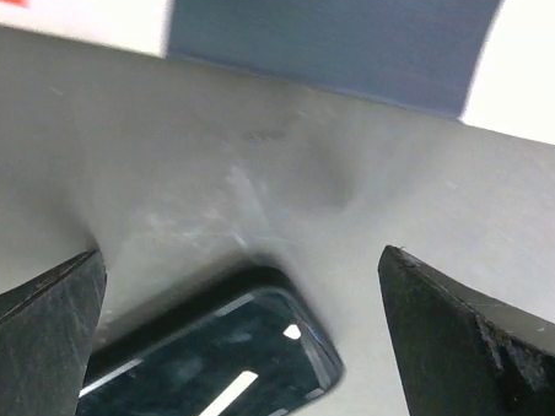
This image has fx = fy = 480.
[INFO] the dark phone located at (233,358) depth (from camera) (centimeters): 17.3
